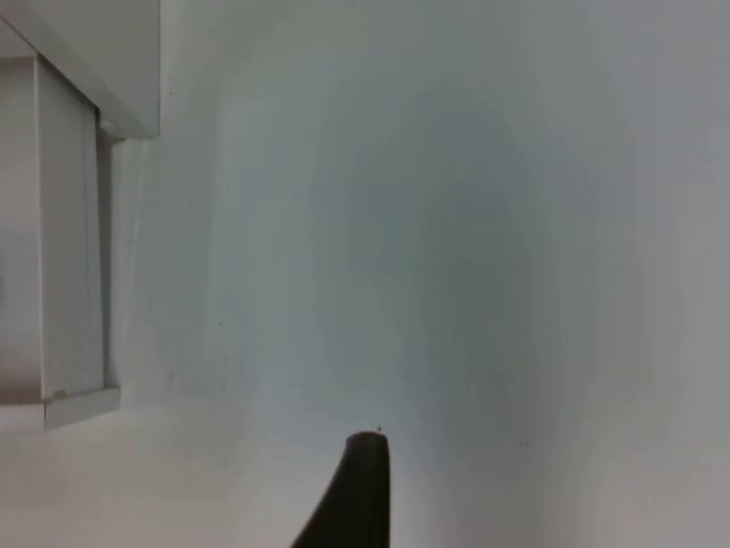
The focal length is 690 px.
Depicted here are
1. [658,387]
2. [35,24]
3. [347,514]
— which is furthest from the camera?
[658,387]

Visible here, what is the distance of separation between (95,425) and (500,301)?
0.722 ft

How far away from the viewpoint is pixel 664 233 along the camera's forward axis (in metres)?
0.361

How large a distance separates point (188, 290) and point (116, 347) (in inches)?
1.89

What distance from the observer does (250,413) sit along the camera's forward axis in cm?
35.9

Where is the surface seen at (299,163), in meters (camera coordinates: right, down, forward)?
(-0.036, -0.072, 0.384)

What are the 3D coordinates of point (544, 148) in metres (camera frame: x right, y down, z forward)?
(0.097, -0.078, 0.375)

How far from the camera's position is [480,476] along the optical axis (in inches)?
13.54

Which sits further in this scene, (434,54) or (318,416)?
(434,54)

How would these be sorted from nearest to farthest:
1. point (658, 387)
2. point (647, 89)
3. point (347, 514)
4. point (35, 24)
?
1. point (347, 514)
2. point (35, 24)
3. point (658, 387)
4. point (647, 89)

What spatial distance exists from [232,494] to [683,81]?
321 millimetres

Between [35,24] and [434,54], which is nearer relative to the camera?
[35,24]

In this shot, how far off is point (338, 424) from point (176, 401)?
86 mm

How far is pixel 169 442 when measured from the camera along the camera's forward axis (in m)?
0.360

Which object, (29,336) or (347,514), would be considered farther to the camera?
(29,336)

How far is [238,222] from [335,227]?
0.054 metres

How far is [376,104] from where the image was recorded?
0.388 metres

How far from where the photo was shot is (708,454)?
338 millimetres

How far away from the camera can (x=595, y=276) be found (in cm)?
35.9

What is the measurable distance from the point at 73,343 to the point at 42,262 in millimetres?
45

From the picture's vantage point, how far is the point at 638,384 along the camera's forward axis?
34.7 centimetres

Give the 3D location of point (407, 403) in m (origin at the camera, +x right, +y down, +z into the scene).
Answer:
(0.022, 0.056, 0.354)

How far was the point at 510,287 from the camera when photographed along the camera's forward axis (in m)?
0.362
